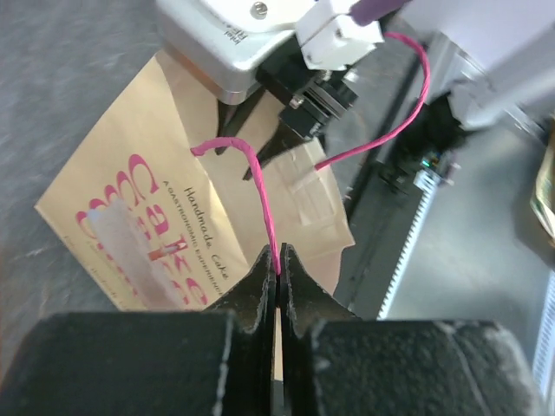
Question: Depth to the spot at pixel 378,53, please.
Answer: 66.7 cm

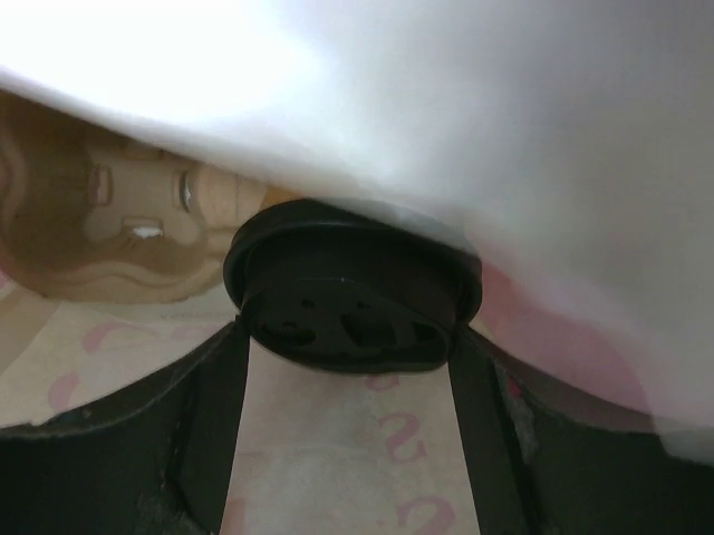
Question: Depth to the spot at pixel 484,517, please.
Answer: 10.4 cm

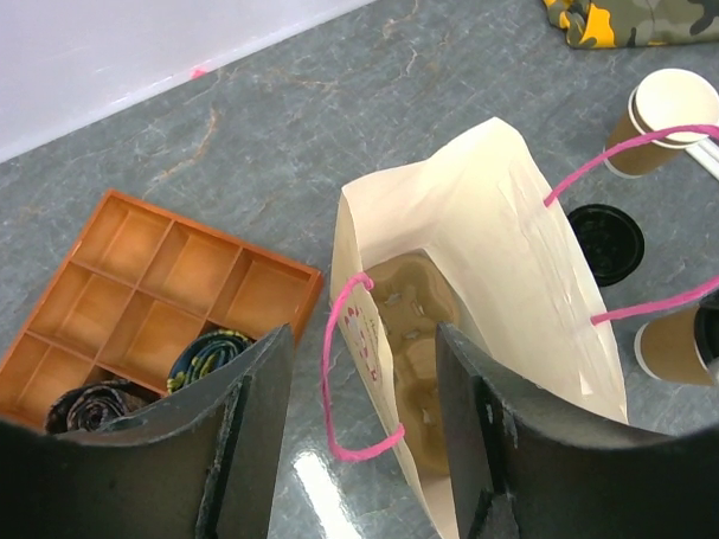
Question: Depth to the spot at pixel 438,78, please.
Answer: 61.8 cm

